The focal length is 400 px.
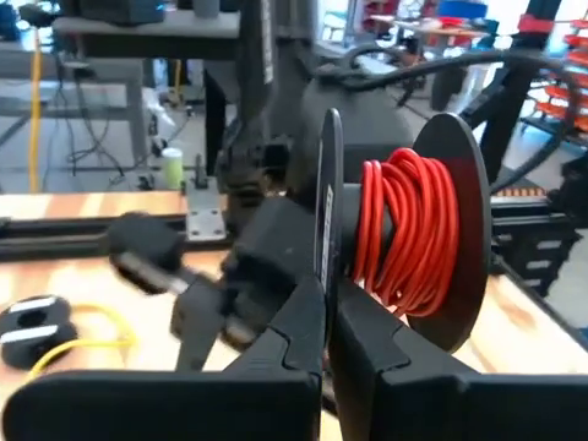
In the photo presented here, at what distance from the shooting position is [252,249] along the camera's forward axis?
198mm

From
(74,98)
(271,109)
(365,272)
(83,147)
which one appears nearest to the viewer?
(365,272)

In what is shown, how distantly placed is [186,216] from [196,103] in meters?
3.060

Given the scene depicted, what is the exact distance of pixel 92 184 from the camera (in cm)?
205.9

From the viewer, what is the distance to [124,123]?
86.98 inches

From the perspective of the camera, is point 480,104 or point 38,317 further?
point 480,104

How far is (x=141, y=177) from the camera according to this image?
210.8 centimetres

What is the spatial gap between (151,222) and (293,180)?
0.088m

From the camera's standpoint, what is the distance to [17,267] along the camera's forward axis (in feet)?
1.590

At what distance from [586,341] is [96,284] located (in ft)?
1.940

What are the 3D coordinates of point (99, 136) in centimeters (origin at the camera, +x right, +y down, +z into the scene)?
(-109.8, -47.4, 221.9)

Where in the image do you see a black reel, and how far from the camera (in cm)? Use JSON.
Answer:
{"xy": [466, 221], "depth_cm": 10.4}

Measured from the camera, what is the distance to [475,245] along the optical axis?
0.326 ft

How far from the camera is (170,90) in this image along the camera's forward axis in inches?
135.38

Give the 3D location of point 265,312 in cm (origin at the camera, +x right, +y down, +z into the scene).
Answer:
(-1.6, 5.1, 21.9)

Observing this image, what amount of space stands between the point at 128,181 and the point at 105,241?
203.6cm

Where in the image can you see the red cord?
(410, 233)

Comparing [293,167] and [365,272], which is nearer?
[365,272]

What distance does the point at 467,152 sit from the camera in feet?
0.355
